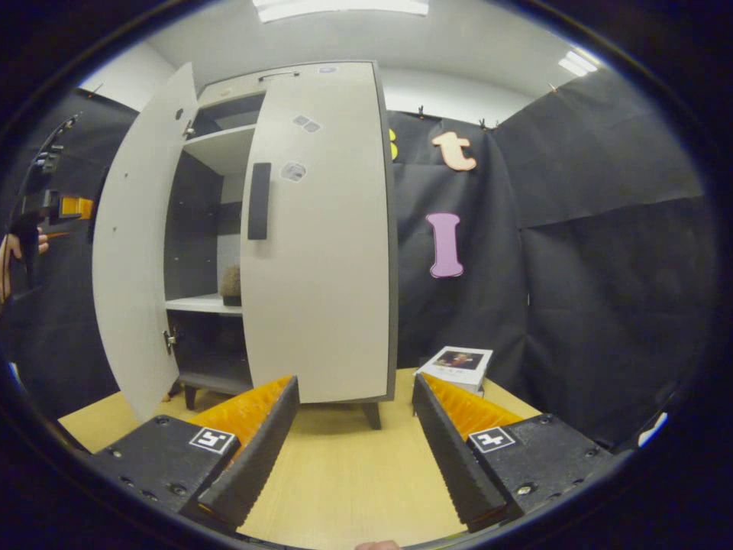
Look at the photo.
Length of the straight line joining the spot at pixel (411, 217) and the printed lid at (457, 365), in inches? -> Approximately 25.5 inches
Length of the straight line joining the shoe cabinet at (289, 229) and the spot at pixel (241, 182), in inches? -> Approximately 19.0 inches
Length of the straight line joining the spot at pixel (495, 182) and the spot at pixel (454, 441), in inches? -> Approximately 47.5 inches
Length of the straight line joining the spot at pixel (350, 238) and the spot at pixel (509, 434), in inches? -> Approximately 14.9 inches
